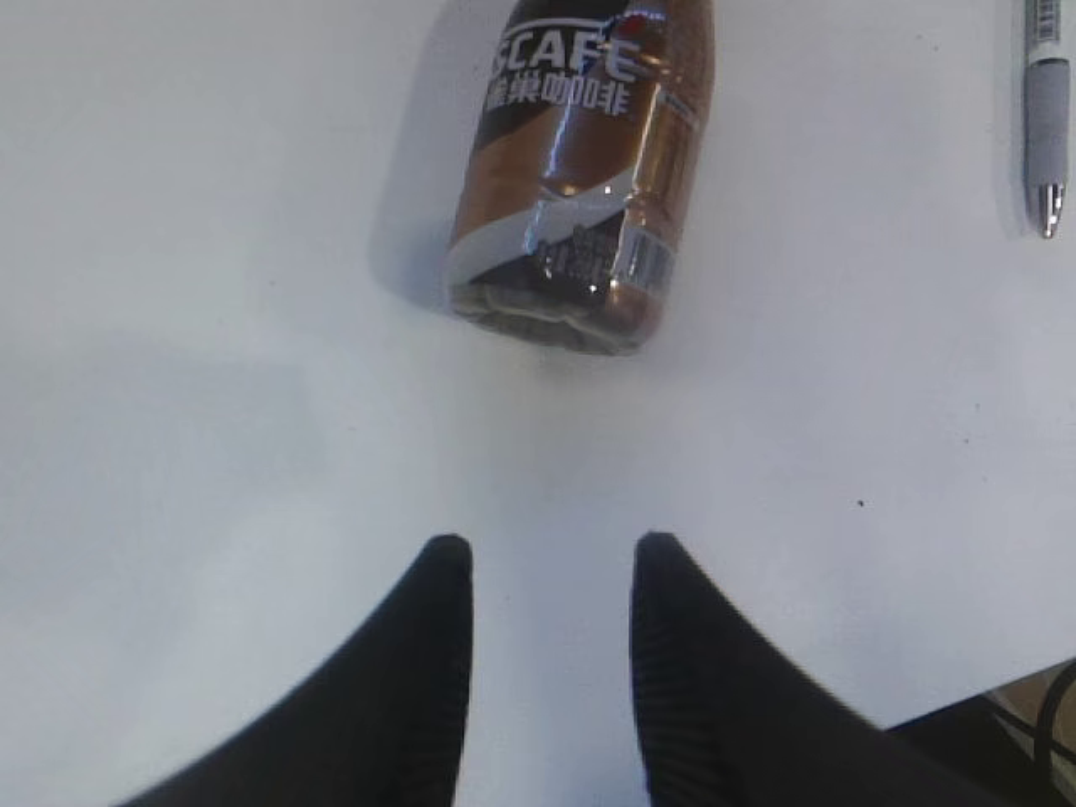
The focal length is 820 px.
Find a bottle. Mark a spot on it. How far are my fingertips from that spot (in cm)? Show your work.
Where the fingertips would meet: at (553, 594), depth ≈ 12.0 cm
Bottle: at (596, 108), depth ≈ 19.1 cm
Ahead = object depth - fingertip depth = 19.1 - 12.0 = 7.1 cm
Right of the fingertips ≈ 1.1 cm
Down from the fingertips ≈ -9.3 cm
Straight-line distance = sqrt(ahead^2 + right^2 + down^2) = sqrt(7.1^2 + 1.1^2 + (-9.3)^2) = 11.8 cm
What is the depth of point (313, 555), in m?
0.24
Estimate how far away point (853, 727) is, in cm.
7.3
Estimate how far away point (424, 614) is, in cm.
9.3
